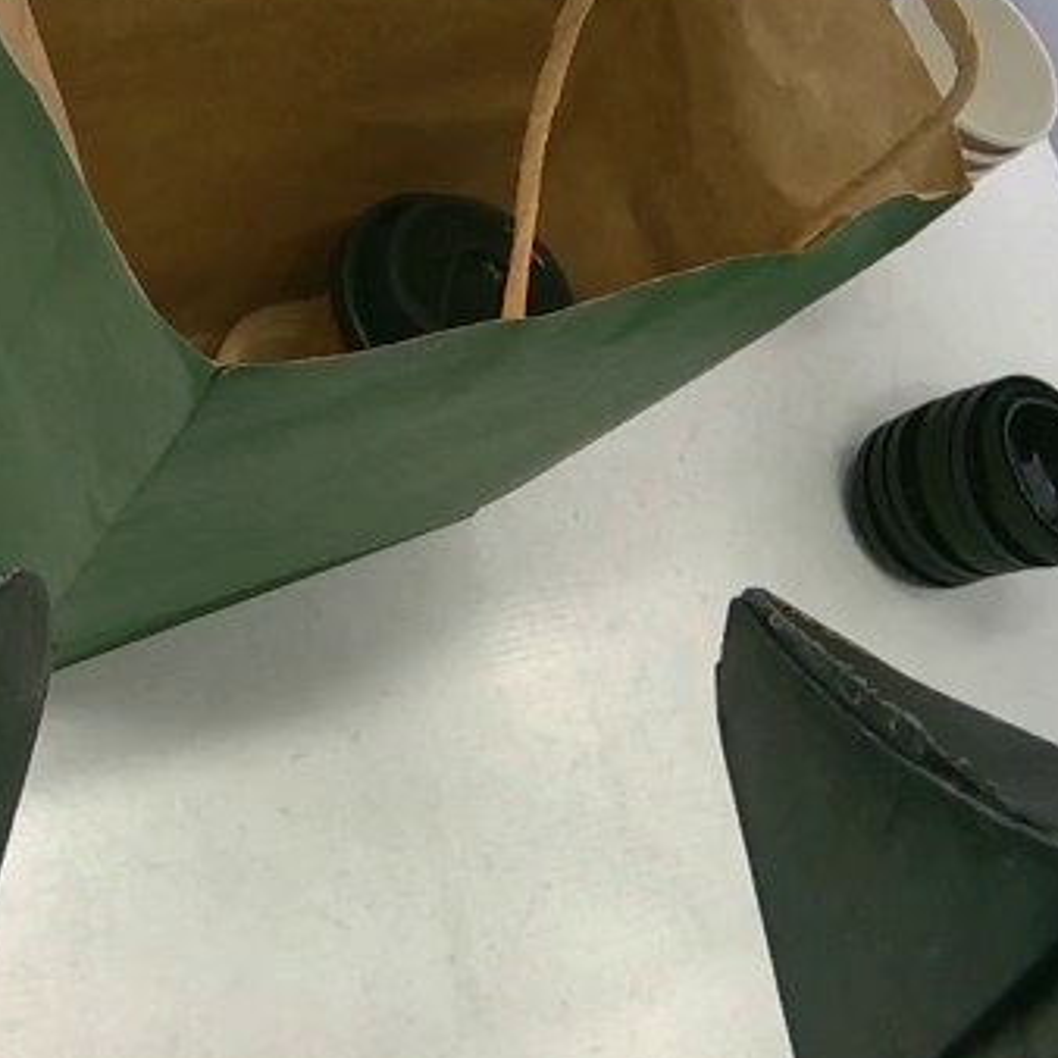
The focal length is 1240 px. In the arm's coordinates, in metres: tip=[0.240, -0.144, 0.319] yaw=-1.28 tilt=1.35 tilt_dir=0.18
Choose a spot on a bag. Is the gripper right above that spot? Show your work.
Bag: at (226, 23)
Going straight down, the gripper lands at: (14, 876)
Offset right in the picture ~ -0.004 m
Offset up in the picture ~ 0.181 m
Picture right, in the arm's axes = (cos(yaw), sin(yaw)) = (cos(-1.28), sin(-1.28)) = (0.287, -0.958)
Picture up, in the arm's axes = (-sin(yaw), cos(yaw)) = (0.958, 0.287)
Move = offset right * picture right + offset up * picture up = -0.004 * (0.287, -0.958) + 0.181 * (0.958, 0.287) = (0.172, 0.056) m
Target = tip + move = (0.240, -0.144) + (0.172, 0.056) = (0.412, -0.088) m
Length of the move = sqrt(0.172**2 + 0.056**2) = 0.181 m
Lined up (within 0.02 m)? 0.181 >= 0.02, so no
